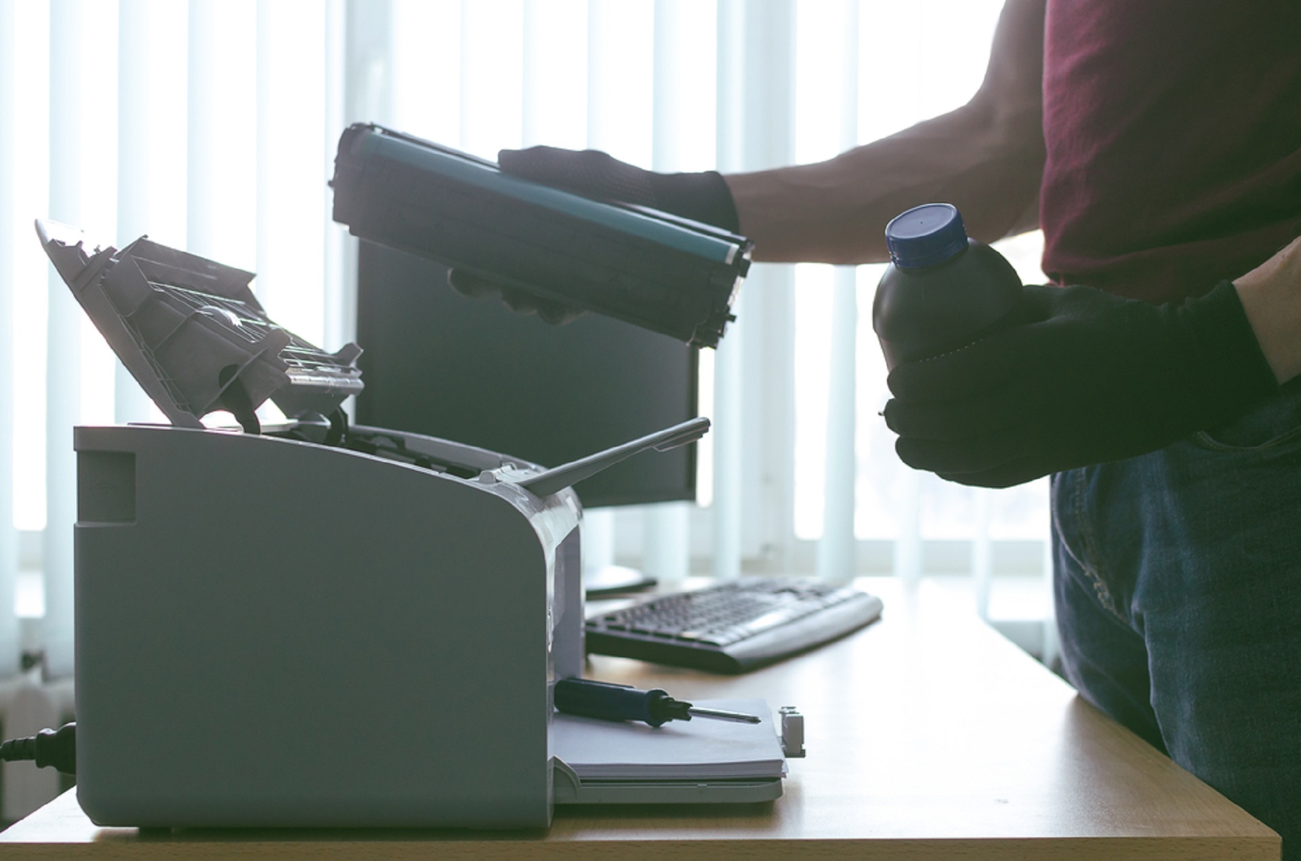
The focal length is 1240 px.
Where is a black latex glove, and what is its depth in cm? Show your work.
Position in the image: (1076, 387)
Opposite edges: (889, 425), (1260, 347)
Size in the image = √((1260 - 889)² + (425 - 347)²) = 379 px
Actual size ≈ 20.2 cm
Distance from the camera = focal length × actual size / size in the image = 1240 × 20.2 / 379 = 66.1 cm
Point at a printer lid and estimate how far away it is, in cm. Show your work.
Position in the image: (198, 332)
Opposite edges: (36, 233), (336, 407)
Size in the image = √((336 - 36)² + (407 - 233)²) = 347 px
Actual size ≈ 17.1 cm
Distance from the camera = focal length × actual size / size in the image = 1240 × 17.1 / 347 = 61.1 cm
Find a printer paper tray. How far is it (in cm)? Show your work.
Position in the image: (658, 788)
Opposite edges: (552, 788), (780, 791)
Size in the image = √((780 - 552)² + (791 - 788)²) = 228 px
Actual size ≈ 11.4 cm
Distance from the camera = focal length × actual size / size in the image = 1240 × 11.4 / 228 = 62.0 cm
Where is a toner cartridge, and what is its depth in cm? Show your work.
Position in the image: (537, 237)
Opposite edges: (335, 171), (732, 295)
Size in the image = √((732 - 335)² + (295 - 171)²) = 416 px
Actual size ≈ 25.0 cm
Distance from the camera = focal length × actual size / size in the image = 1240 × 25.0 / 416 = 74.5 cm
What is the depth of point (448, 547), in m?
0.578
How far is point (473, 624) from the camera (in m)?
0.577
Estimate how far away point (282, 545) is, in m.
0.582
